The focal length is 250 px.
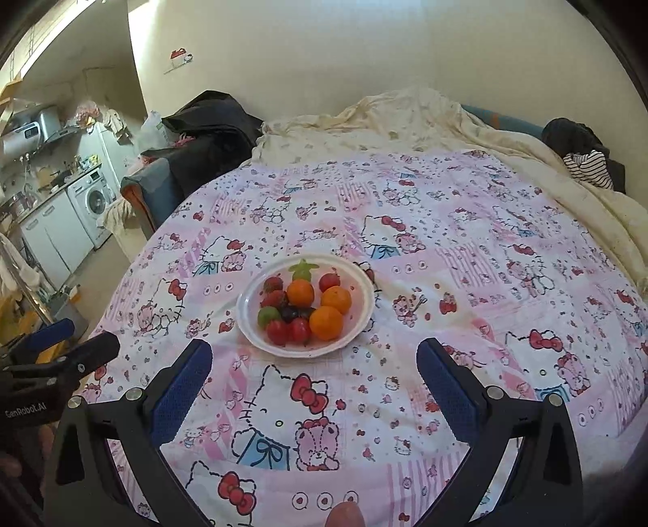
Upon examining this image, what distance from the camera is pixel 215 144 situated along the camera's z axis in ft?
3.29

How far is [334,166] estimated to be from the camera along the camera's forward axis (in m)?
0.81

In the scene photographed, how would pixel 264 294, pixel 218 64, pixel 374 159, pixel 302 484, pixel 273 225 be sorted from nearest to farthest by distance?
1. pixel 302 484
2. pixel 264 294
3. pixel 273 225
4. pixel 374 159
5. pixel 218 64

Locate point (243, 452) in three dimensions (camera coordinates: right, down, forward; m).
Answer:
(-0.071, 0.183, 0.195)

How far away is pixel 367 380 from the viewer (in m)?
0.27

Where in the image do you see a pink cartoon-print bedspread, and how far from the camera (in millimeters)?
(465, 284), 318 millimeters

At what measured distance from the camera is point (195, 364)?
0.09 m

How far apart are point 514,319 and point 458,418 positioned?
29.8cm

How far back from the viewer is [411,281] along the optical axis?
35.3 cm

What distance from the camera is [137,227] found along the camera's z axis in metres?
0.78

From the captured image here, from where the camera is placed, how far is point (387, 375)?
0.854 feet

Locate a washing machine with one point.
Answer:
[91, 201]

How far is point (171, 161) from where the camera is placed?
0.64 metres

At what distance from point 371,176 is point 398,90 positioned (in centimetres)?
111.6

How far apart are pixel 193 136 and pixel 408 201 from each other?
1097 mm

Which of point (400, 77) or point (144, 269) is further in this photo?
point (400, 77)

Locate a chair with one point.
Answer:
(202, 134)

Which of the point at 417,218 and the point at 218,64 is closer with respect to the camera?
the point at 417,218

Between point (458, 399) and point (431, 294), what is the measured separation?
286 mm

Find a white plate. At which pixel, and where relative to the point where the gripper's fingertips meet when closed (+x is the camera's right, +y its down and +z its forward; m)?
(247,296), offset (-0.105, 0.005, 0.249)

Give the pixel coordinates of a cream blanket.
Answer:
(404, 122)

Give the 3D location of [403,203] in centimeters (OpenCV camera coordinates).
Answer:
(20.5, -15.1, 53.1)
